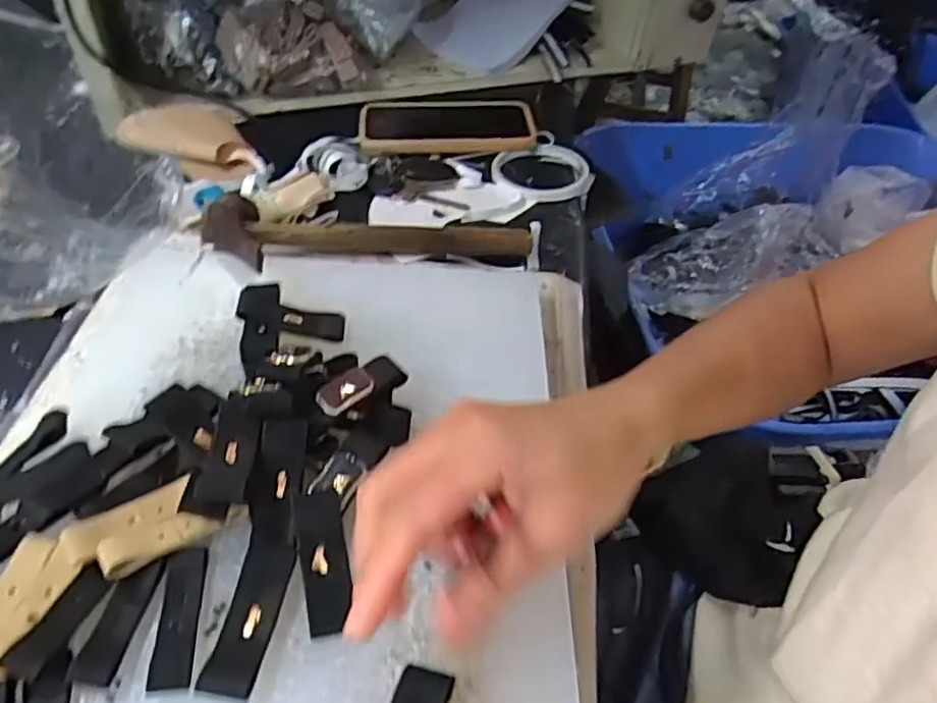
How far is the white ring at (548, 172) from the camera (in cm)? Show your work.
Edge pixels: (491, 177), (591, 170)
True size ≈ 9.1 cm
Size in the image = √((591 - 491)² + (177 - 170)²) = 100 px
Focal length ≈ 660 px
Distance = focal length · true size / size in the image = 660 · 9.1 / 100 = 60.1 cm
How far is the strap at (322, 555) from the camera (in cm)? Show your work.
Edge pixels: (314, 492), (336, 634)
True size ≈ 6.3 cm
Size in the image = √((336 - 314)² + (634 - 492)²) = 144 px
Distance = focal length · true size / size in the image = 660 · 6.3 / 144 = 28.9 cm
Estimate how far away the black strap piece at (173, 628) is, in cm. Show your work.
Edge pixels: (188, 548), (168, 690)
True size ≈ 5.9 cm
Size in the image = √((188 - 168)² + (690 - 548)²) = 143 px
Distance = focal length · true size / size in the image = 660 · 5.9 / 143 = 27.2 cm
